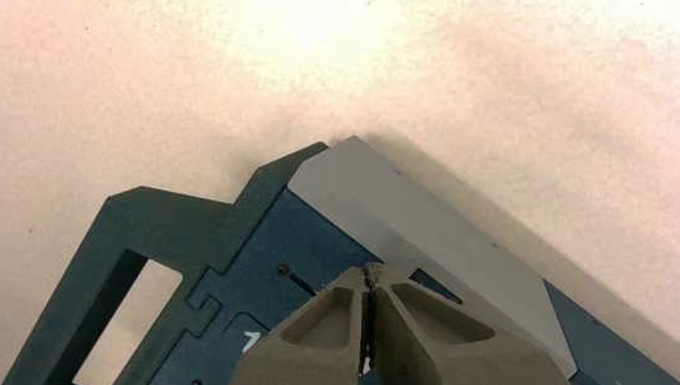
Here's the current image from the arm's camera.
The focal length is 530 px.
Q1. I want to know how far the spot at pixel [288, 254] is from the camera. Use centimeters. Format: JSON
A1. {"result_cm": 16.3}

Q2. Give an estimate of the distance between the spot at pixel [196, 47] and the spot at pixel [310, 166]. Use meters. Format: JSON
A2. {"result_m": 0.124}

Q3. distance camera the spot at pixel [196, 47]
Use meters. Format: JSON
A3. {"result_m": 0.249}

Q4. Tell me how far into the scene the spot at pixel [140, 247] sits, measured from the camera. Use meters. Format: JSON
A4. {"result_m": 0.175}

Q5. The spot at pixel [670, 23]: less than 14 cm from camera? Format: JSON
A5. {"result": false}

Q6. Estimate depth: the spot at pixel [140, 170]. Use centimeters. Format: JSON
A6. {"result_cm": 26.9}

